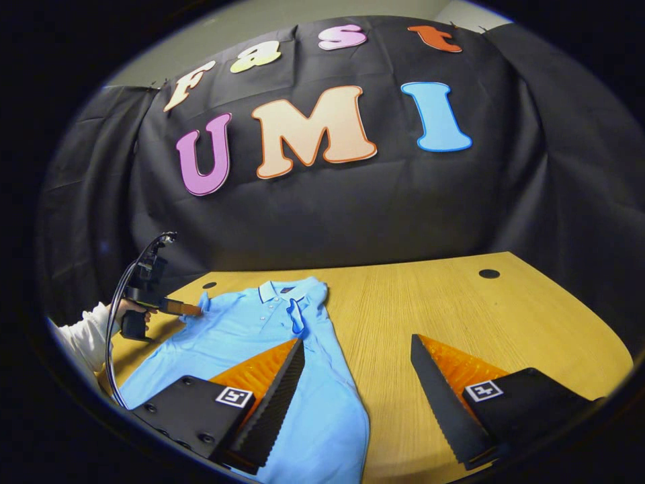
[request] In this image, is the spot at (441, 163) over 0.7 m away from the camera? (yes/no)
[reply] No
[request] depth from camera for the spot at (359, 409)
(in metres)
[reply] 0.171 m
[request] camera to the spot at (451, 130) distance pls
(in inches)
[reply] 17.3 in
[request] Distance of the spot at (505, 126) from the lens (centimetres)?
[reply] 38.3 cm
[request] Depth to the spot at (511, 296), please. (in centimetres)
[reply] 28.5 cm
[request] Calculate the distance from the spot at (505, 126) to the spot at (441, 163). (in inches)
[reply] 12.0 in
